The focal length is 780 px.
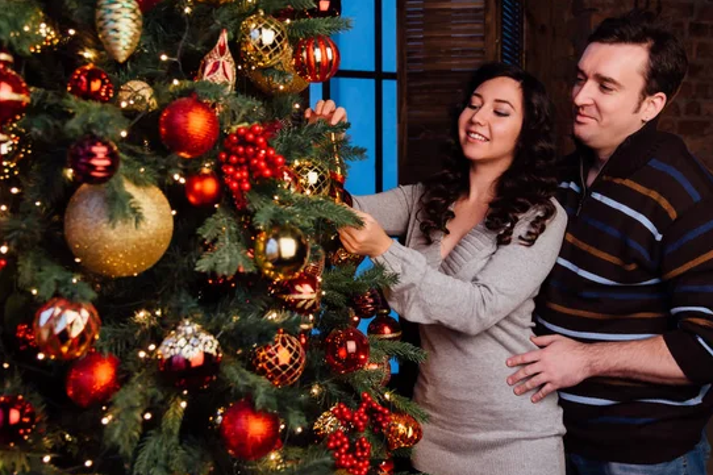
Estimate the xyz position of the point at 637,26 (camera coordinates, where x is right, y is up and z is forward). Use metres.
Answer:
(0.64, 0.48, 1.77)

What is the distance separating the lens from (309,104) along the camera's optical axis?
2822mm

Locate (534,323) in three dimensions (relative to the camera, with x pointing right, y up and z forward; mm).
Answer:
(396, -190, 1737)

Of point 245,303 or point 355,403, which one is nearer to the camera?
point 245,303

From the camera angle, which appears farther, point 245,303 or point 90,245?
point 245,303

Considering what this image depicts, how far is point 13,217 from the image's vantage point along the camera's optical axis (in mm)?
962

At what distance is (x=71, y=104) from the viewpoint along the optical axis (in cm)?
92

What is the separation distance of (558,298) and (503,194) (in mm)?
256

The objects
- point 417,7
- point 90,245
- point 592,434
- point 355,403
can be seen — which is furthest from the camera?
point 417,7

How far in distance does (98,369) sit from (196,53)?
51cm

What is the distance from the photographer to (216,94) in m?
1.01

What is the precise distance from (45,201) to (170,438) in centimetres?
35

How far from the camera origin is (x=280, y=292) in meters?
1.22

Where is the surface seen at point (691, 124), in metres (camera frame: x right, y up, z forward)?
(1.50, 0.51, 3.49)

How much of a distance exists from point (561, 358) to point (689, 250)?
337 millimetres

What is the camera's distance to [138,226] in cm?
95

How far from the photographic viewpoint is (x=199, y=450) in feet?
3.57

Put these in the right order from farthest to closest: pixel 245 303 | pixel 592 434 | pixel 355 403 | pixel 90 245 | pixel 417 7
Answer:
pixel 417 7 > pixel 592 434 > pixel 355 403 > pixel 245 303 > pixel 90 245

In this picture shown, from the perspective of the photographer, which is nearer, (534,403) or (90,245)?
(90,245)

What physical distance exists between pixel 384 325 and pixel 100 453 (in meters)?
0.71

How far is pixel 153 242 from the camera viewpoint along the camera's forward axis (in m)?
0.97

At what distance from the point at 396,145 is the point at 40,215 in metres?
2.12

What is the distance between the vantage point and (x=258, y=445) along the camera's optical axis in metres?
1.05
